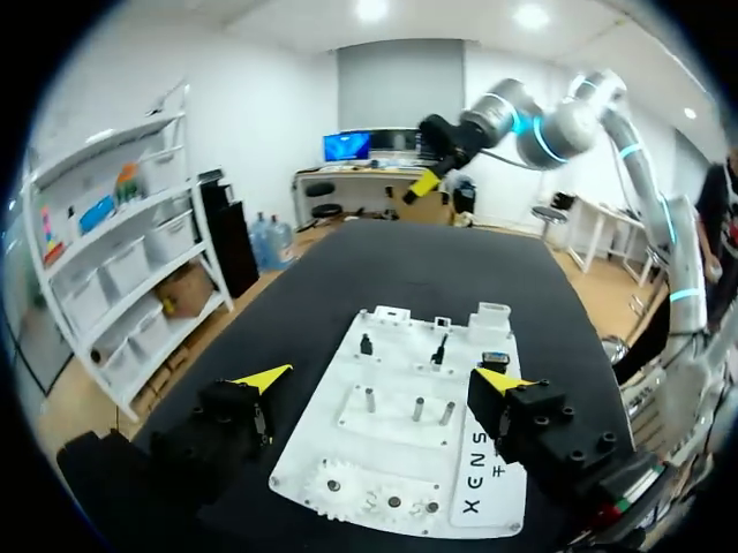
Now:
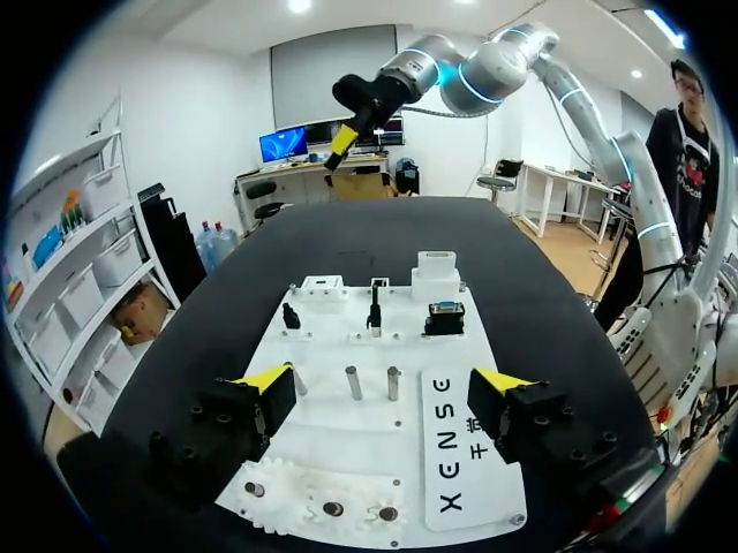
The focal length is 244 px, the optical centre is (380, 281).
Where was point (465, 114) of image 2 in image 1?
[535, 167]
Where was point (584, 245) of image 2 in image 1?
[625, 286]
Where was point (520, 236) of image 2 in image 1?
[566, 288]
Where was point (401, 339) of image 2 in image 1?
[455, 375]
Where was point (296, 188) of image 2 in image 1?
[354, 191]
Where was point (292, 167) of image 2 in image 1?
[353, 171]
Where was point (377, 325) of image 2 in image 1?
[439, 363]
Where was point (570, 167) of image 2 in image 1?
[622, 206]
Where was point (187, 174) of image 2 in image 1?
[247, 164]
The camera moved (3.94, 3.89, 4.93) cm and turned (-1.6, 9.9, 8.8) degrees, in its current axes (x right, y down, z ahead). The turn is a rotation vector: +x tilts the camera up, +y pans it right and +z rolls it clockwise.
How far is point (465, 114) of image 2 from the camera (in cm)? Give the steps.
Match in image 1: (535, 167)
Lens distortion: too large to triangulate
Estimated depth ≈ 35.2 cm
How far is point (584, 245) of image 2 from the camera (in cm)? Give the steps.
Match in image 1: (625, 286)
Lens distortion: too large to triangulate
Estimated depth ≈ 204.7 cm
